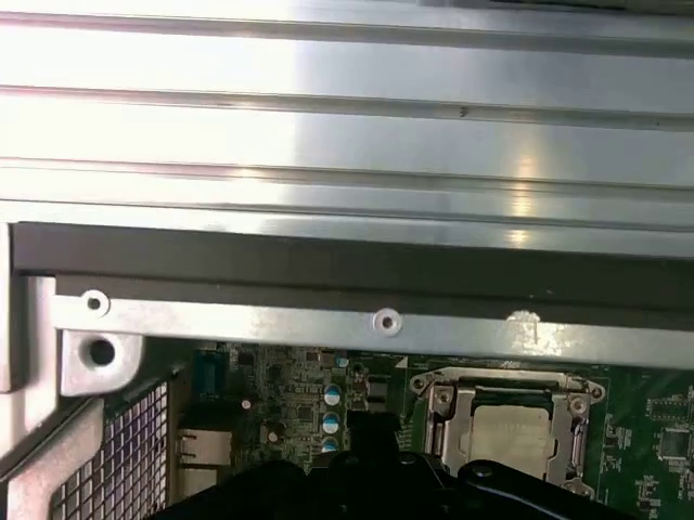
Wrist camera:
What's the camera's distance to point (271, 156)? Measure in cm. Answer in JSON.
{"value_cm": 23.9}
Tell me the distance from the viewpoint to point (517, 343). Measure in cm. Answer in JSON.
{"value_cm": 7.3}
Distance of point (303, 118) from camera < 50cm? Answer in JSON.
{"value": true}
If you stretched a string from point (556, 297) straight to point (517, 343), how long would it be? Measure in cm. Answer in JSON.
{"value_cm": 1.0}
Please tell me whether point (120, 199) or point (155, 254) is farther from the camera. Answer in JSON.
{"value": "point (120, 199)"}
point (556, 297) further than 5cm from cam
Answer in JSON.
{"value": true}
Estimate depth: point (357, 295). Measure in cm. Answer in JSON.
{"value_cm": 7.2}
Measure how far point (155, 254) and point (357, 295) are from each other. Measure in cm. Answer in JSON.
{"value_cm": 3.4}
